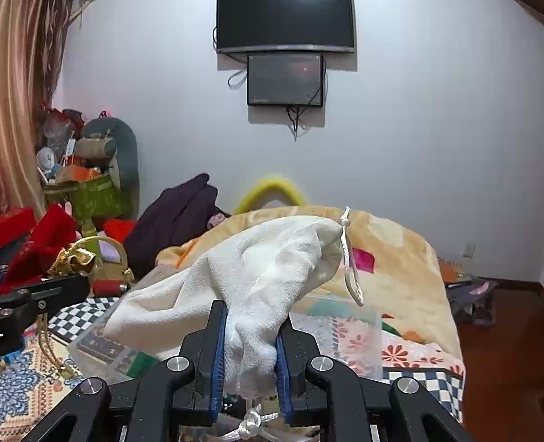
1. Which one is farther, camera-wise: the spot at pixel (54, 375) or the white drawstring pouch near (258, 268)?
the spot at pixel (54, 375)
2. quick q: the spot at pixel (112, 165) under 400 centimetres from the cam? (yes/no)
yes
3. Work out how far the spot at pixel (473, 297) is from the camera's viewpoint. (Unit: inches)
about 44.1 inches
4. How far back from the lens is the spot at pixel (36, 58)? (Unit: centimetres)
about 122.3 centimetres
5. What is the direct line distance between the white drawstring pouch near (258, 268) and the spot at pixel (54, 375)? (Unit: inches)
about 12.2 inches
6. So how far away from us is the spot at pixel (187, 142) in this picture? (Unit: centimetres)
about 160.3 centimetres
